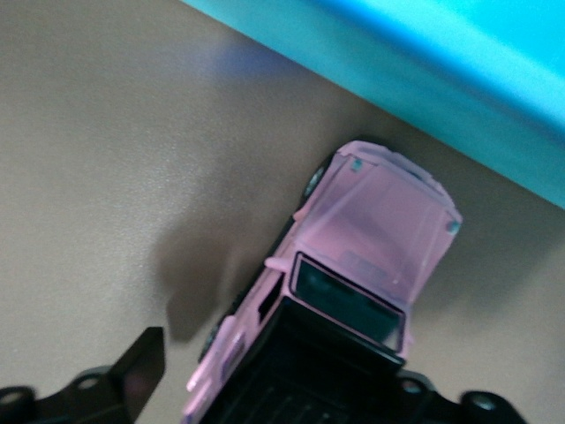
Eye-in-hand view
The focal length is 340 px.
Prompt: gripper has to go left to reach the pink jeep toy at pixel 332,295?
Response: No

